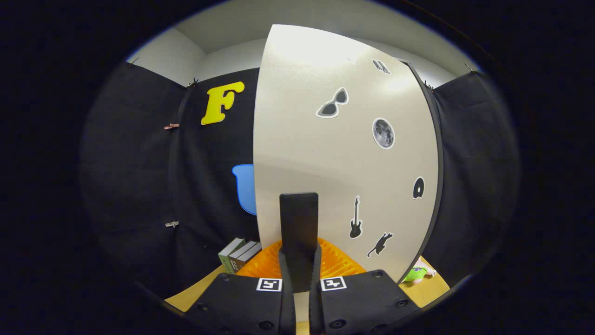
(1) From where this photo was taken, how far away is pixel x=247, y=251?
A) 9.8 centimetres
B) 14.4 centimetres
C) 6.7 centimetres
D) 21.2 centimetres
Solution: D
